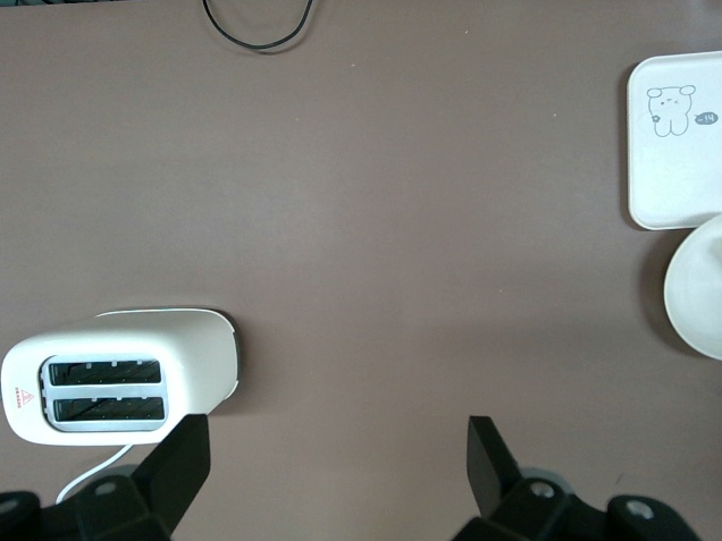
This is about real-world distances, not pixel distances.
- How far are point (645,470) and point (228,306) from each other?
- 0.632 m
- Tell which is farther away: point (187,403) or point (303,263).
- Point (303,263)
- Quick one: depth of point (645,470)?
- 0.605 m
- What distance is point (5,180) from the camera at?
- 0.641 m
